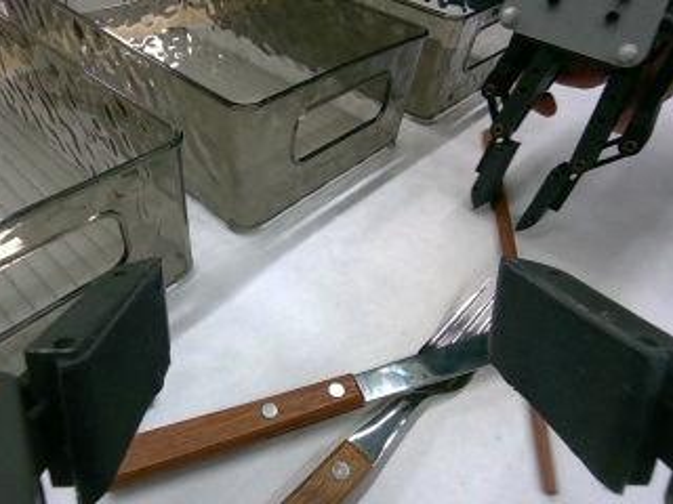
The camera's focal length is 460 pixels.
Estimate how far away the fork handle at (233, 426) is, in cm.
15.7
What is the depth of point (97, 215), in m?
0.161
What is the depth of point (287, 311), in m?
0.215
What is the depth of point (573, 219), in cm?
27.9
